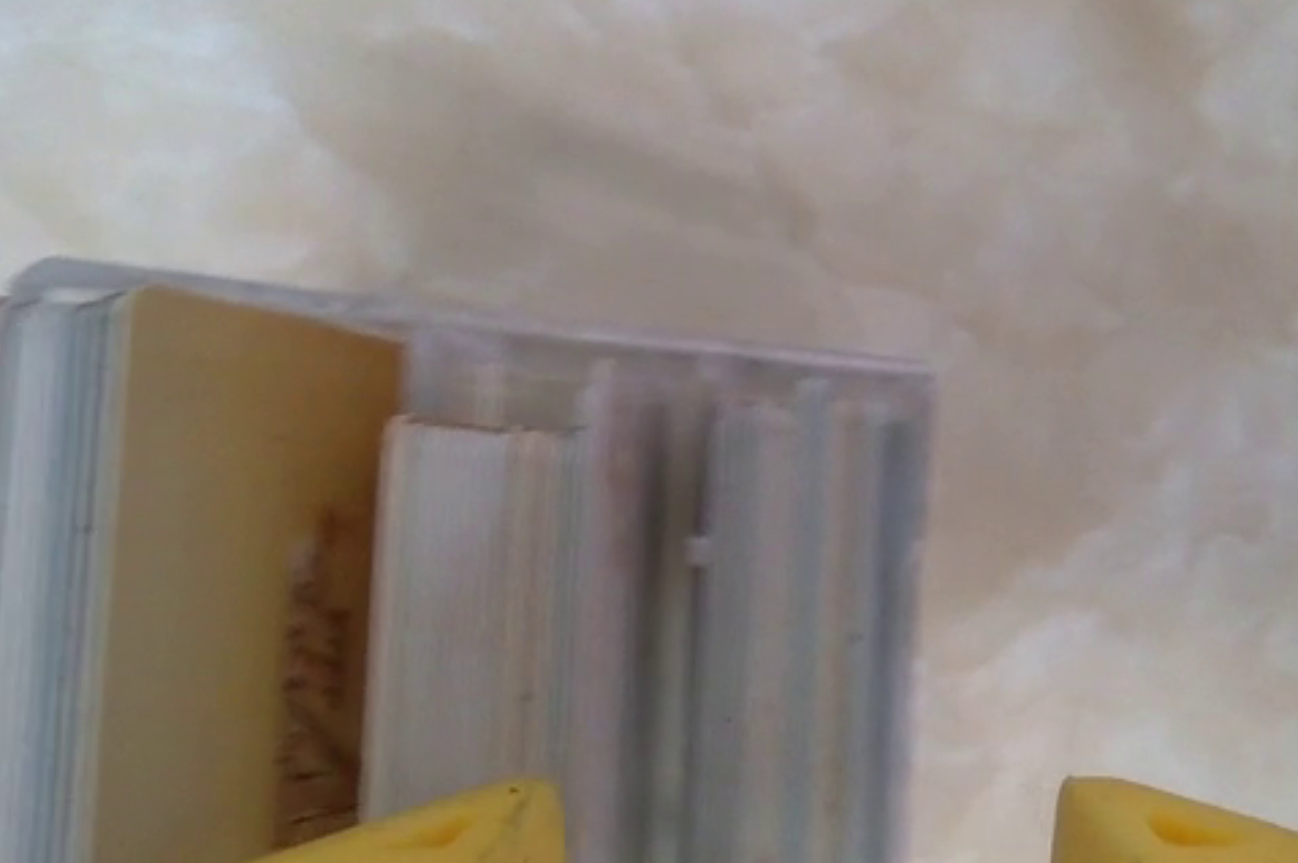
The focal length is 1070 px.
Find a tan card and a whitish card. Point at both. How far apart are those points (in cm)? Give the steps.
Tan card: at (221, 552), depth ≈ 8.9 cm
Whitish card: at (465, 582), depth ≈ 9.9 cm
Gap in the image plane ≈ 1.8 cm
Depth gap = 9.9 - 8.9 = 1.0 cm
Distance = √(gap in the image plane² + depth gap²) = √(1.8² + 1.0²) = 2.1 cm
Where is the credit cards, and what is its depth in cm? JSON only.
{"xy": [44, 582], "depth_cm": 7.8}
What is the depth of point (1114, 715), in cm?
20.9
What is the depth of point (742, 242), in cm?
18.3
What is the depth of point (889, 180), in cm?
19.4
